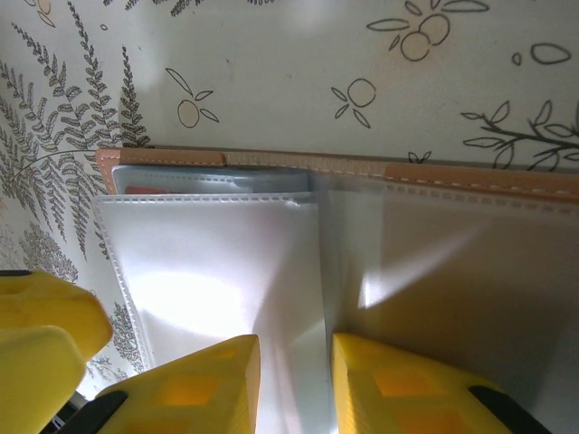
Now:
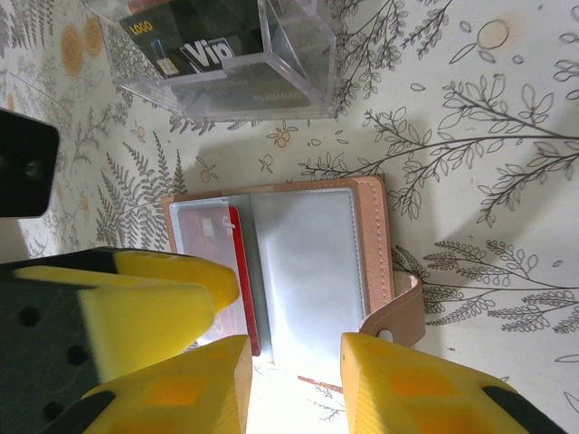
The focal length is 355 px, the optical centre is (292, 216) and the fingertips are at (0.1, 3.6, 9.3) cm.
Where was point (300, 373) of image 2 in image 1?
out of view
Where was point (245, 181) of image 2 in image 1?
[291, 138]
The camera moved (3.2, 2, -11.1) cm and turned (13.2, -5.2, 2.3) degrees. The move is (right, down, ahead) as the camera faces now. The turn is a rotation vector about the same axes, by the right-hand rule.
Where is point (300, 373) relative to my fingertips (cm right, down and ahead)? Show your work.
Same point in image 1: out of view, so can't triangulate
Estimated depth ≈ 18.0 cm
Right of the camera = (x − centre x) × depth / focal length = (300 − 292) × 18.0 / 355 = 0.4 cm
Down from the camera = (y − centre y) × depth / focal length = (373 − 216) × 18.0 / 355 = 8.0 cm
From the fingertips = (right, down, depth) − fingertips = (0.4, 8.0, 18.0) − (0.1, 3.6, 9.3) = (0.3, 4.4, 8.7) cm
Between the fingers? no
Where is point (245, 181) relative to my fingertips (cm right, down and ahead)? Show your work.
Same point in image 1: (291, 138)
Lens distortion: small
With the camera's turn undone = (291, 138) rotated by (-13.2, 5.2, -2.3) degrees = (322, 220)
Disparity in x = 322 − 245 = 77 px
Pixels from centre = 322 − 292 = 30 px
Depth = (focal length × move right − pixels from centre × move ahead) / disparity = (355 × 3.2 − 30 × (-11.1)) / 77 = (1136 − (-333)) / 77 = 1469 / 77 = 19.1 cm
Right of the camera = (x − centre x) × depth / focal length = (245 − 292) × 19.1 / 355 = -2.5 cm
Down from the camera = (y − centre y) × depth / focal length = (181 − 216) × 19.1 / 355 = -1.9 cm
From the fingertips = (right, down, depth) − fingertips = (-2.5, -1.9, 19.1) − (0.1, 3.6, 9.3) = (-2.6, -5.5, 9.8) cm
Between the fingers? no
